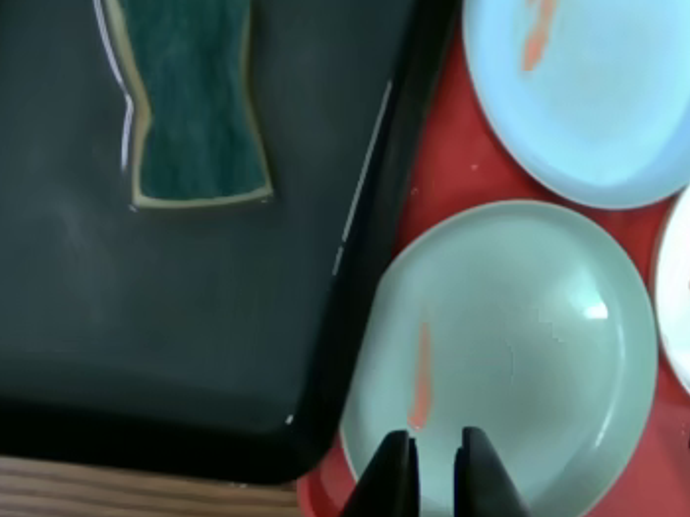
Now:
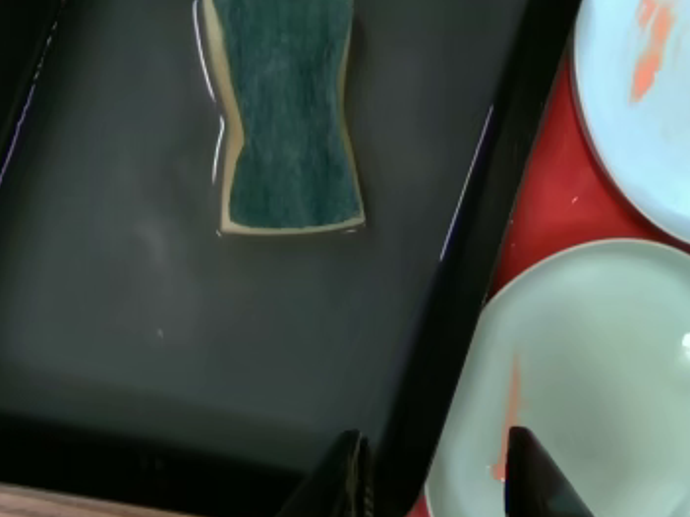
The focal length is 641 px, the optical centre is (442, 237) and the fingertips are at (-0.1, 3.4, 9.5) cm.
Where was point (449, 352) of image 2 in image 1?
[357, 312]
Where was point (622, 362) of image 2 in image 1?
[524, 315]
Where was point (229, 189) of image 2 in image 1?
[138, 166]
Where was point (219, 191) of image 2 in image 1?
[129, 168]
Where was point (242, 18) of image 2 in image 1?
[143, 4]
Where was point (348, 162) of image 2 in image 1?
[253, 136]
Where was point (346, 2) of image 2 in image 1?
out of view
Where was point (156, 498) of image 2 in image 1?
[89, 458]
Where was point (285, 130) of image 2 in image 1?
[189, 109]
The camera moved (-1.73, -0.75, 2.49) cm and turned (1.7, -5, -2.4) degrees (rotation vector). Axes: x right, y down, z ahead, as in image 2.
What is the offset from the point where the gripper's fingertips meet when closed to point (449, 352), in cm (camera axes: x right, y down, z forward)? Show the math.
In image 1: (357, 312)
Lens distortion: small
Corrected for the turn = (357, 312) rotated by (-1.7, 5, 2.4) degrees = (410, 328)
Shift in x = 410 − 449 = -39 px
Pixels from centre = 410 − 442 = -32 px
Depth = (focal length × move right − pixels from centre × move ahead) ÷ shift = (641 × (-1.73) − (-32) × 2.49) ÷ (-39) = (-1108.93 − (-79.68)) ÷ (-39) = -1029.25 ÷ (-39) = 26.4 cm
Right of the camera = (x − centre x) × depth ÷ focal length = (449 − 442) × 26.4 ÷ 641 = 0.3 cm
Down from the camera = (y − centre y) × depth ÷ focal length = (352 − 237) × 26.4 ÷ 641 = 4.7 cm
From the fingertips = (right, down, depth) − fingertips = (0.3, 4.7, 26.4) − (-0.1, 3.4, 9.5) = (0.4, 1.3, 16.9) cm
Would closing now pinch that exact spot? no
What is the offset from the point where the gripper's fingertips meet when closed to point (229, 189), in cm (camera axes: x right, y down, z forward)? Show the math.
In image 1: (138, 166)
Lens distortion: small
Corrected for the turn = (138, 166) rotated by (-1.7, 5, 2.4) degrees = (207, 176)
Shift in x = 207 − 229 = -22 px
Pixels from centre = 207 − 442 = -235 px
Depth = (focal length × move right − pixels from centre × move ahead) ÷ shift = (641 × (-1.73) − (-235) × 2.49) ÷ (-22) = (-1108.93 − (-585.15)) ÷ (-22) = -523.78 ÷ (-22) = 23.8 cm
Right of the camera = (x − centre x) × depth ÷ focal length = (229 − 442) × 23.8 ÷ 641 = -7.9 cm
Down from the camera = (y − centre y) × depth ÷ focal length = (189 − 237) × 23.8 ÷ 641 = -1.8 cm
From the fingertips = (right, down, depth) − fingertips = (-7.9, -1.8, 23.8) − (-0.1, 3.4, 9.5) = (-7.8, -5.2, 14.3) cm
Would closing now pinch that exact spot? no
